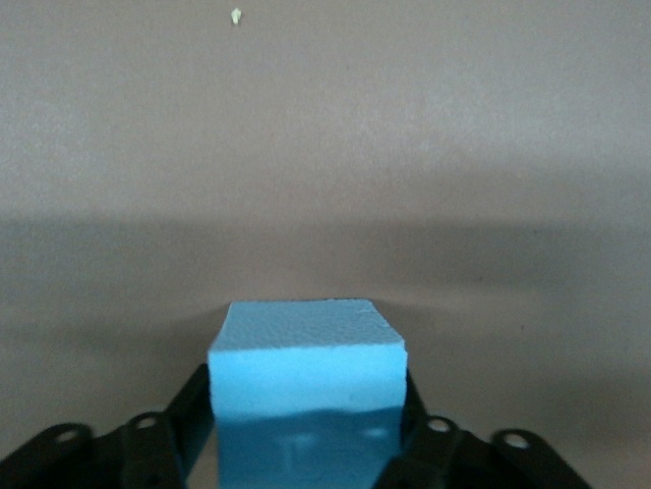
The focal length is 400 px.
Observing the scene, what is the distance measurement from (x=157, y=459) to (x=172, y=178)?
0.359ft

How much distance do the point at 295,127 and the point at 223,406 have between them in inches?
4.47

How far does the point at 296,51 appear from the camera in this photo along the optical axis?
167mm

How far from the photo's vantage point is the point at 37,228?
0.502ft

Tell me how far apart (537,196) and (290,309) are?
0.435ft

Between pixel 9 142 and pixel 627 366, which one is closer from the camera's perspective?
pixel 9 142

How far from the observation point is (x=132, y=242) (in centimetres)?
16.1

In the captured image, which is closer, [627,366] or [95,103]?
[95,103]

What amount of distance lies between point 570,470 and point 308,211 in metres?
0.126

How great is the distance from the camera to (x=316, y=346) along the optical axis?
122mm

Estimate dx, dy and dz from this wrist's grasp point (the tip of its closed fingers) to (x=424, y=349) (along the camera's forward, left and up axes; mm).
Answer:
(26, -57, 13)

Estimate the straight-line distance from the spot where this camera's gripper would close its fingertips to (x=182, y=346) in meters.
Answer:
0.057

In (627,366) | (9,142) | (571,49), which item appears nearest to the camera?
(9,142)

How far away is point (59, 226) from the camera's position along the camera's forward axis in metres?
0.155

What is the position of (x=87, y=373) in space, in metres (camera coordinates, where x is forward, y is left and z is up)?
(0.161, 0.099, -0.051)

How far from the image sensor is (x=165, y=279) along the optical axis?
16.5cm

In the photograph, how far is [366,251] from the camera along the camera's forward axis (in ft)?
0.593

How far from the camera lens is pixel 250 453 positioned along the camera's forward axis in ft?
0.399

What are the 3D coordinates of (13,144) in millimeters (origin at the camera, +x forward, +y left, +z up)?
(149, 120, 40)

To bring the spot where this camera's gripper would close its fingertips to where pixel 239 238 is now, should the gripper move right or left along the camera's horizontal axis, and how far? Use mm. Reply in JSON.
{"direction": "left", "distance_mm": 28}

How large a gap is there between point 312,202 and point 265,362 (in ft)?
0.257

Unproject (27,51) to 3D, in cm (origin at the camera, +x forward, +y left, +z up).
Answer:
(14.7, 11.3, 7.4)

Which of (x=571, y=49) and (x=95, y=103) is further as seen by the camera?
(x=571, y=49)

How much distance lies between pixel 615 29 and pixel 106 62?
0.234 metres

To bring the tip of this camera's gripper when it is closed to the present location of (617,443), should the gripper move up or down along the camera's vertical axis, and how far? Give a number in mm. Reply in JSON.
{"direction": "down", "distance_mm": 45}

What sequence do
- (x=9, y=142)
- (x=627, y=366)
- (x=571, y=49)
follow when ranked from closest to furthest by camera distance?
(x=9, y=142), (x=571, y=49), (x=627, y=366)

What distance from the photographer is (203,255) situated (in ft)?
0.551
